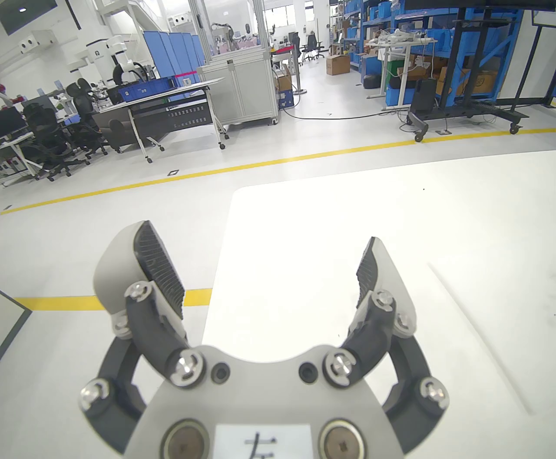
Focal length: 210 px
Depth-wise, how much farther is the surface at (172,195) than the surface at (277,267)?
~5.5 feet

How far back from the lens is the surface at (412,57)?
~7.9 feet

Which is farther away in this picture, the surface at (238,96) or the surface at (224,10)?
The surface at (224,10)

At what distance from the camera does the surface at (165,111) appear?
~8.7 feet

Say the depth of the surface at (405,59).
~7.4 feet

